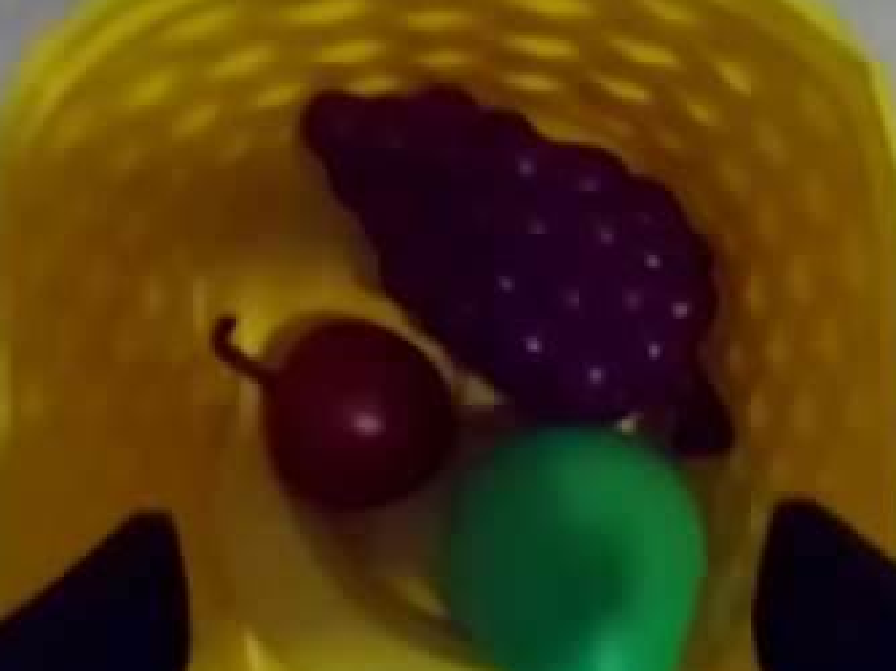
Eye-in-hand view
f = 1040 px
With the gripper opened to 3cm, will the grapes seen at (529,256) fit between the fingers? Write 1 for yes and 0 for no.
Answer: 0
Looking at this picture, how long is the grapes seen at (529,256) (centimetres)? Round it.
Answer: 13cm
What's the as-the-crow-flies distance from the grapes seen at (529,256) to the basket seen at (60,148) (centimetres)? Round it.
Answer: 12cm
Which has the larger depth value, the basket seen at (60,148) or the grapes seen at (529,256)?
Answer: The grapes
